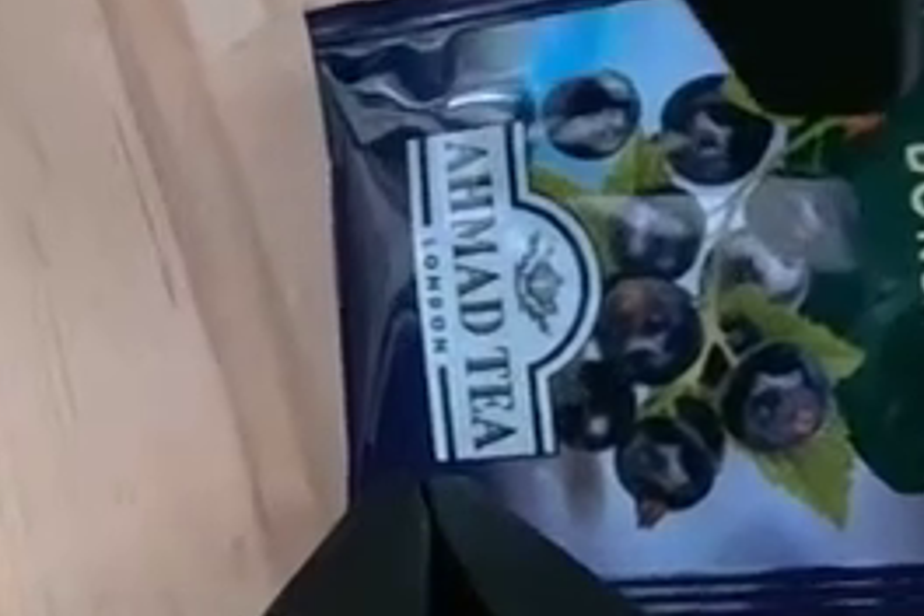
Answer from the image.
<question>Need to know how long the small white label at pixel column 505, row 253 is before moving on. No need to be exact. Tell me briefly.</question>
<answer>Around 3 centimetres long.</answer>
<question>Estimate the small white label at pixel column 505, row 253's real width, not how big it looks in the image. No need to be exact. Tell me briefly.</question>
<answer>Just about 2 centimetres.</answer>
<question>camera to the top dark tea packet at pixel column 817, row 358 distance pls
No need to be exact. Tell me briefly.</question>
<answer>10 centimetres from the camera.</answer>
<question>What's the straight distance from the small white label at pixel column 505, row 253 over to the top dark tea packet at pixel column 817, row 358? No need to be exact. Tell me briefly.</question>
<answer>3 centimetres</answer>
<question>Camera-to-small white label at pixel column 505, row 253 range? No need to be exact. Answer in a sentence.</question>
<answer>I'd estimate 11 centimetres.</answer>
